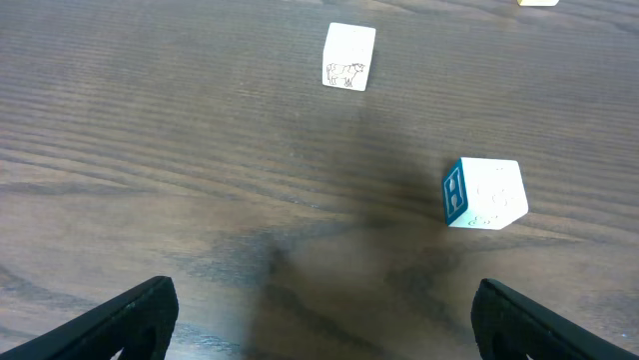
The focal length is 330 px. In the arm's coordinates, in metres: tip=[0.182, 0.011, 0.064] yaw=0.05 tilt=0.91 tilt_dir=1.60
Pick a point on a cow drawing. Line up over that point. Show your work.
Cow drawing: pixel (337, 71)
Going straight down, the gripper lands at: (315, 314)
Offset right in the image ≈ 0.013 m
Offset up in the image ≈ 0.147 m
Image right, in the arm's axes = (cos(yaw), sin(yaw)) = (cos(0.05), sin(0.05)) = (0.999, 0.050)
Image up, in the arm's axes = (-sin(yaw), cos(yaw)) = (-0.050, 0.999)
Move = offset right · image right + offset up · image up = 0.013 · (0.999, 0.050) + 0.147 · (-0.050, 0.999) = (0.006, 0.148) m
Goal = tip + move = (0.182, 0.011) + (0.006, 0.148) = (0.188, 0.159) m
Length of the move = √(0.006² + 0.148²) = 0.148 m
Lined up to begin with (within 0.02 m)? 0.148 ≥ 0.02, so no
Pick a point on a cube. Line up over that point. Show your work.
Cube: pixel (482, 184)
Going straight down, the gripper lands at: (315, 314)
Offset right in the image ≈ 0.085 m
Offset up in the image ≈ 0.060 m
Image right, in the arm's axes = (cos(yaw), sin(yaw)) = (cos(0.05), sin(0.05)) = (0.999, 0.050)
Image up, in the arm's axes = (-sin(yaw), cos(yaw)) = (-0.050, 0.999)
Move = offset right · image right + offset up · image up = 0.085 · (0.999, 0.050) + 0.060 · (-0.050, 0.999) = (0.082, 0.064) m
Goal = tip + move = (0.182, 0.011) + (0.082, 0.064) = (0.264, 0.075) m
Length of the move = √(0.082² + 0.064²) = 0.104 m
Lined up to begin with (within 0.02 m)? 0.104 ≥ 0.02, so no
